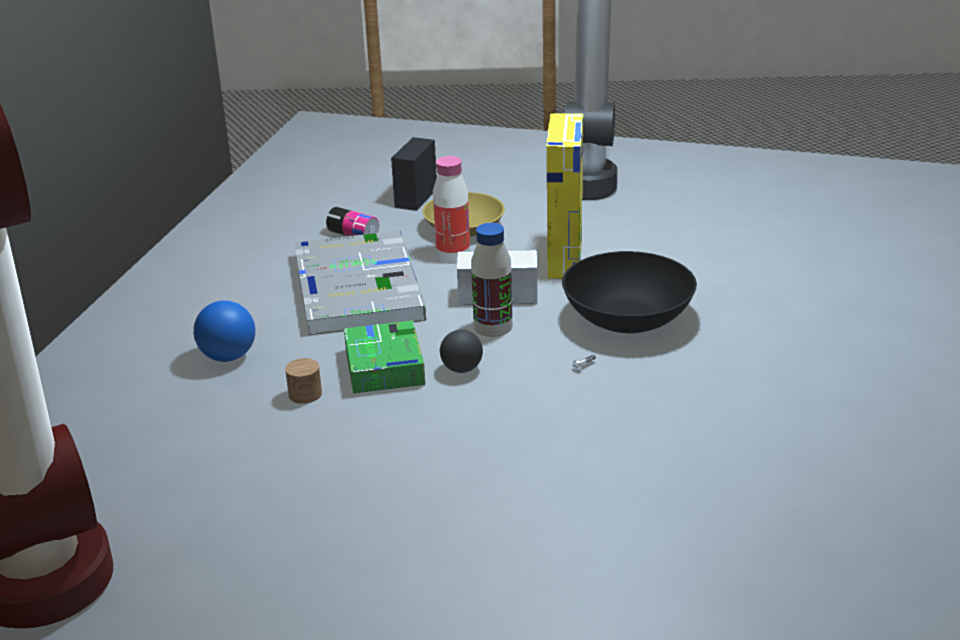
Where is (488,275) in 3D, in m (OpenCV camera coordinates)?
(0.009, -0.048, 1.441)

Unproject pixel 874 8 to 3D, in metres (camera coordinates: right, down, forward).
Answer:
(1.300, -1.027, 4.378)

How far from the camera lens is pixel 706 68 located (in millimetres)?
4492

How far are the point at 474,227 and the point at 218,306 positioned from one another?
14.71 inches

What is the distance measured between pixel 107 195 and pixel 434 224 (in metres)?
0.507

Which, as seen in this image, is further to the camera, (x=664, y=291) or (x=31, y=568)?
(x=664, y=291)

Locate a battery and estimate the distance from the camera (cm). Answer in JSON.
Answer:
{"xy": [351, 222], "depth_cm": 168.0}

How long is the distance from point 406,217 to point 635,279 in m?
0.355

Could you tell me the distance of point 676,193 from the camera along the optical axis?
1.786 m

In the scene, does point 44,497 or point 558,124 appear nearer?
point 44,497

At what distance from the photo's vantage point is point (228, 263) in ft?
5.421

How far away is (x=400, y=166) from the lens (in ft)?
5.703

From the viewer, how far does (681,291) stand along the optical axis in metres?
1.504

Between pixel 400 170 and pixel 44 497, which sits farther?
pixel 400 170

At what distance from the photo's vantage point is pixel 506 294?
146.1 cm

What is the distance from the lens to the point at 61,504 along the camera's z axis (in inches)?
42.29

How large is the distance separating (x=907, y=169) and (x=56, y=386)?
3.781 feet

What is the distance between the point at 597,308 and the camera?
151.8 cm
